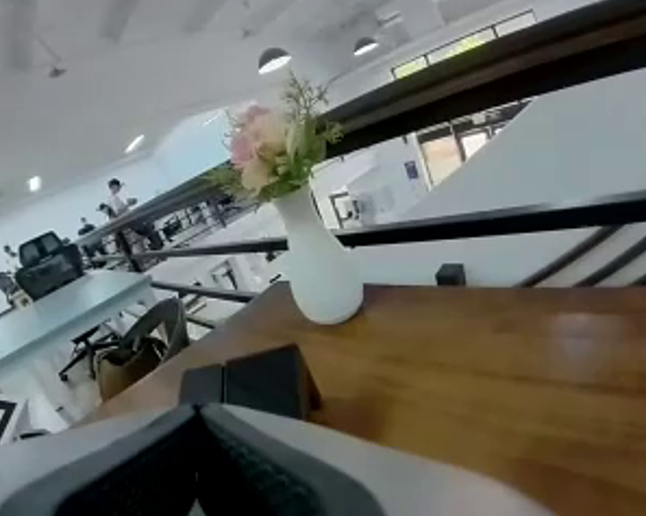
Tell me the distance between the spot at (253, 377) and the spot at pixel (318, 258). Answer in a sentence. The spot at (253, 377) and the spot at pixel (318, 258) are 26 cm apart.
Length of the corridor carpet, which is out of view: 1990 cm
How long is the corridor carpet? The corridor carpet is 1990 cm long.
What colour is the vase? The vase is white.
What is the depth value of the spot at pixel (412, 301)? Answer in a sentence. Measured from the camera, the spot at pixel (412, 301) is 58 cm away.
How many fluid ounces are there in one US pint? There are 16 fluid ounces in one US pint.
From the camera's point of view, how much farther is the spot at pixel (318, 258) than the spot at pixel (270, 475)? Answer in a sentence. The depth of the spot at pixel (318, 258) exceeds that of the spot at pixel (270, 475) by 47 cm.
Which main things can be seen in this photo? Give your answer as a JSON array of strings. ["vase", "flowers", "table", "railing", "office chair", "desk", "ceiling lamps", "person"]
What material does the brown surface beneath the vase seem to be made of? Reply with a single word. Wood
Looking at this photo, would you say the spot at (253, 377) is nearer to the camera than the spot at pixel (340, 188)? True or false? True
